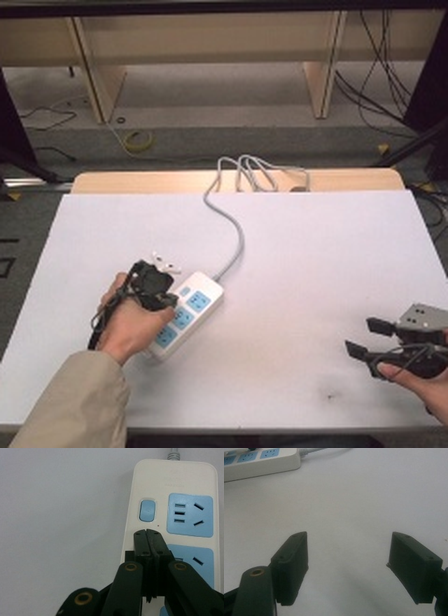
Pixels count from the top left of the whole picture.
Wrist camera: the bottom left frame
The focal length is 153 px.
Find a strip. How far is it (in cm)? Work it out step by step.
Pixel: (173, 490)
Edge pixels: (127, 515), (218, 527)
Apparent size = √((218 − 127)² + (527 − 515)²) = 92 px
Physical size ≈ 6.9 cm
Depth = focal length × physical size / apparent size = 153 × 6.9 / 92 = 11.5 cm
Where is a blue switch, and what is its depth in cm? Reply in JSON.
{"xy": [147, 510], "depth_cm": 12.0}
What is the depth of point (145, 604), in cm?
8.4
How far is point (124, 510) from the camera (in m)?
0.15
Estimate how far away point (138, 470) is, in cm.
13.1
